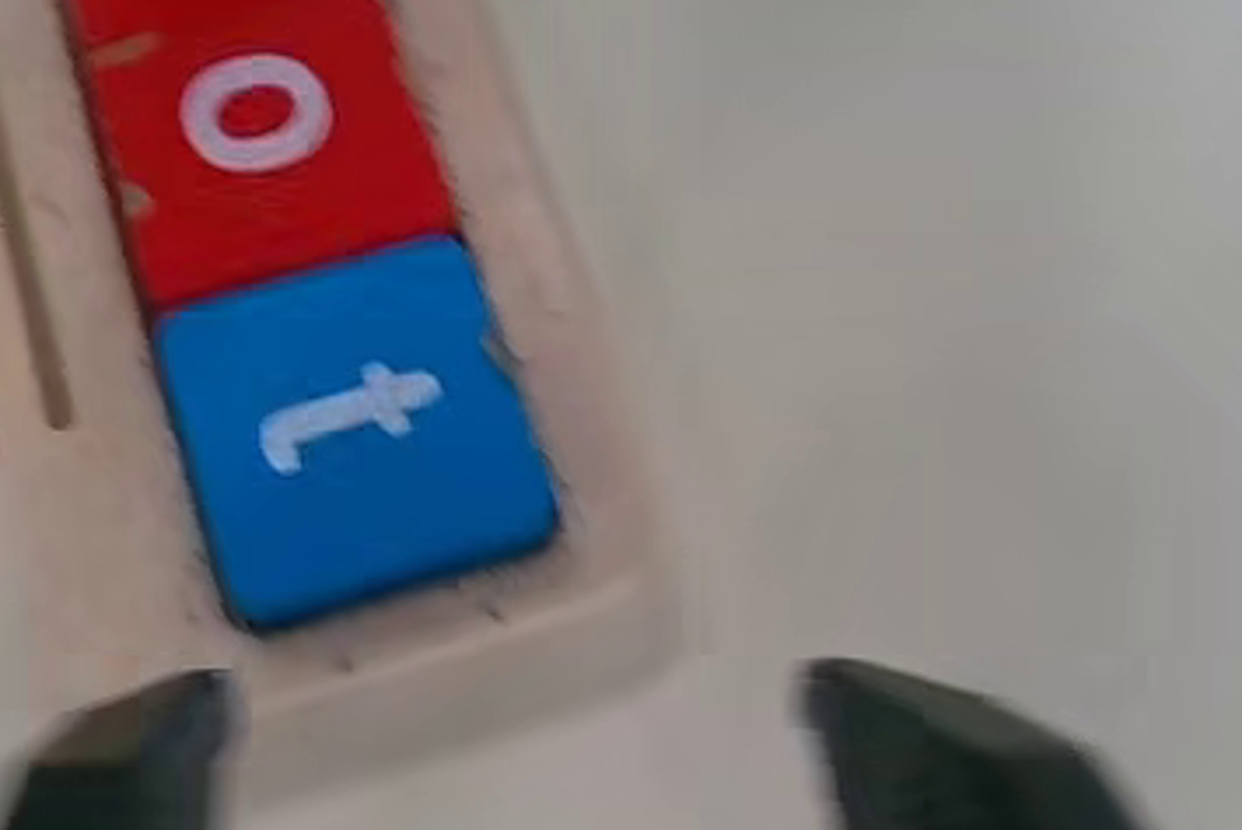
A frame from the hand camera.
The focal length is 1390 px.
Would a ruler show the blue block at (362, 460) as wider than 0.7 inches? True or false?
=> True.
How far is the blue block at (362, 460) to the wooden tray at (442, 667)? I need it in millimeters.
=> 25 millimeters.
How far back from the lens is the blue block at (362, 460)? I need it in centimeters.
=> 12.2 centimeters.
